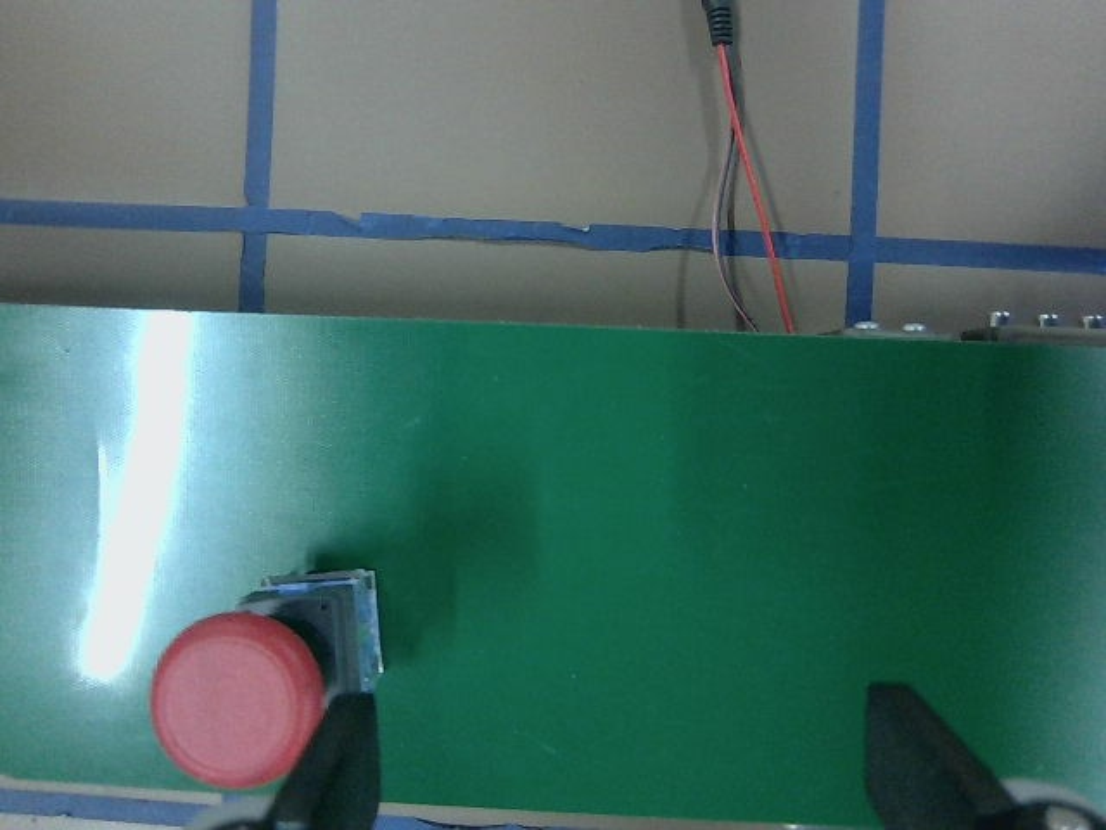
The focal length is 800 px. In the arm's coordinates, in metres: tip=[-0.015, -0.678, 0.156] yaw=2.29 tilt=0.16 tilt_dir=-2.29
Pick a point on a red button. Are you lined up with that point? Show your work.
Red button: pixel (235, 701)
Spot straight below the gripper: (602, 615)
Gap right in the image ≈ -0.092 m
Gap up in the image ≈ -0.009 m
Image right, in the arm's axes = (cos(yaw), sin(yaw)) = (cos(2.29), sin(2.29)) = (-0.659, 0.752)
Image up, in the arm's axes = (-sin(yaw), cos(yaw)) = (-0.752, -0.659)
Move = gap right * image right + gap up * image up = -0.092 * (-0.659, 0.752) + (-0.009) * (-0.752, -0.659) = (0.067, -0.063) m
Target = tip + move = (-0.015, -0.678) + (0.067, -0.063) = (0.052, -0.741) m
Distance to move = sqrt(0.067^2 + (-0.063)^2) = 0.092 m
Lined up (within 0.02 m)? 0.092 >= 0.02, so no
